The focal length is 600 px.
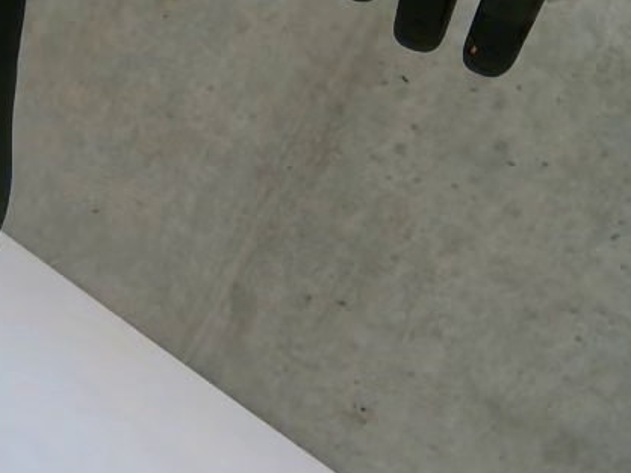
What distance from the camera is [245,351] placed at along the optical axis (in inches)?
28.46

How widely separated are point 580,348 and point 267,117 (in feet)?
1.371

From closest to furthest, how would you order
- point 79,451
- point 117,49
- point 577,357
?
point 79,451, point 577,357, point 117,49

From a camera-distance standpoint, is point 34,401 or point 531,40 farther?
point 531,40

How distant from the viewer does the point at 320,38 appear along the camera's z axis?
69.8cm

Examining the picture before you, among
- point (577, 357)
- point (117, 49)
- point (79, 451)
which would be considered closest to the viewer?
point (79, 451)

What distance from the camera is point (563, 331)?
637mm

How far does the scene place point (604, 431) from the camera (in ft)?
2.067

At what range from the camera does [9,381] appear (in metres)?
0.508

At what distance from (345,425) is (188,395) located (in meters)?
0.179

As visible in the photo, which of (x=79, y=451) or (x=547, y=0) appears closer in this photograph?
(x=79, y=451)

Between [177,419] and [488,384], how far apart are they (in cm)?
32.2

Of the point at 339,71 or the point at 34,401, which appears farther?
the point at 339,71

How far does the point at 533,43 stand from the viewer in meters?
0.639

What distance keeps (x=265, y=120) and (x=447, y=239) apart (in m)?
0.253

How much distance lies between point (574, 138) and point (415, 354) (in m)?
0.280

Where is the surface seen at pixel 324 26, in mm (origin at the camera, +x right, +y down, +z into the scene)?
(11, -250, 696)

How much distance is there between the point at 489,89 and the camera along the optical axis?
0.651 m

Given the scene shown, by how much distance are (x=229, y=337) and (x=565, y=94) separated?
1.514 feet

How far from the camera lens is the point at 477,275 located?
2.155ft

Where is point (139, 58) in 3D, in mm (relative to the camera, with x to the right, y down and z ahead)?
(-233, -237, 758)

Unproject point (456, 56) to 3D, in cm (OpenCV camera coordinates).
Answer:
(15.4, -19.8, 65.9)

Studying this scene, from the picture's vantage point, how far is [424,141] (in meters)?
0.669
